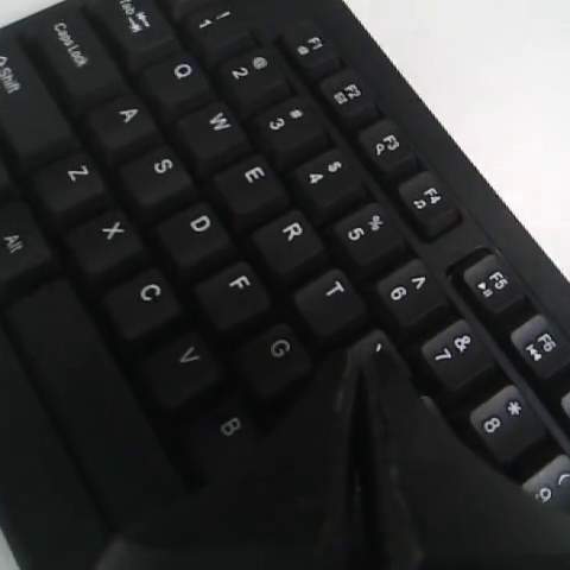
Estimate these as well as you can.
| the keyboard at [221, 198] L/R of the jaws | left |
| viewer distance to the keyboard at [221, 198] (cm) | 15.2 |
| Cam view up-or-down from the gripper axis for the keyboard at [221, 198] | up |
